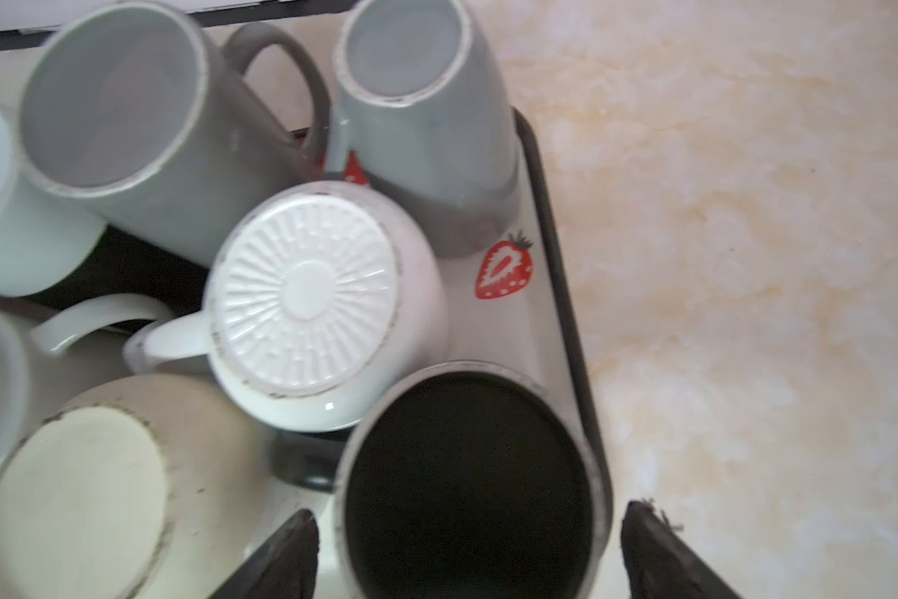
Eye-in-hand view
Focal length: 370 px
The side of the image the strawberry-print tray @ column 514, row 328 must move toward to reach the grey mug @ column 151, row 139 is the left.
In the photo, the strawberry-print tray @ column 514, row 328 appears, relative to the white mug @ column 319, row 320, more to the right.
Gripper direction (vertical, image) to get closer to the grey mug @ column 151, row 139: up.
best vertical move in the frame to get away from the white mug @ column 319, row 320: down
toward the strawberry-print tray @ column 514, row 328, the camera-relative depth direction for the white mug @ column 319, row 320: farther
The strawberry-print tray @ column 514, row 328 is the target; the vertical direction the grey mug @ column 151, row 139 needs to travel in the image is down.
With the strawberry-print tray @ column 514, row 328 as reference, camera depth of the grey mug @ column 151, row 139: closer.
